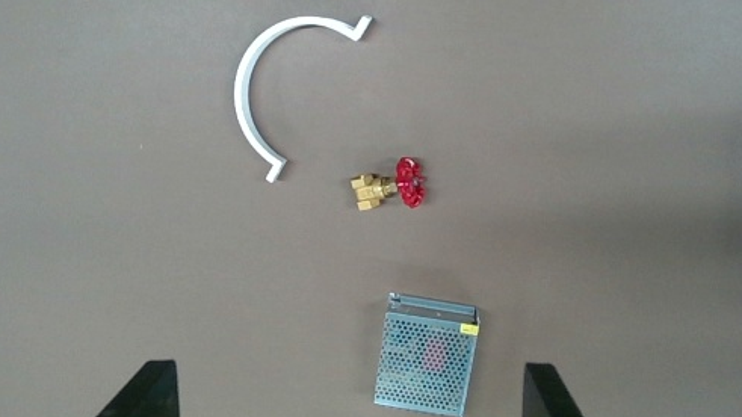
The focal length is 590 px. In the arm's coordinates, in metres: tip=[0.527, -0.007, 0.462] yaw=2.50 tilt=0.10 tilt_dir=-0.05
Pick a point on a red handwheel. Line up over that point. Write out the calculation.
Red handwheel: at (410, 182)
Spot straight below the gripper: (411, 175)
Offset right in the image: about 0.000 m
Offset up in the image: about -0.006 m
Image right, in the arm's axes = (cos(yaw), sin(yaw)) = (cos(2.50), sin(2.50)) = (-0.801, 0.598)
Image up, in the arm's axes = (-sin(yaw), cos(yaw)) = (-0.598, -0.801)
Move = offset right * image right + offset up * image up = 0.000 * (-0.801, 0.598) + (-0.006) * (-0.598, -0.801) = (0.004, 0.005) m
New position = tip + move = (0.527, -0.007) + (0.004, 0.005) = (0.531, -0.002) m
Length of the move = sqrt(0.004^2 + 0.005^2) = 0.006 m
Lined up already (within 0.02 m)? 0.006 < 0.02, so yes
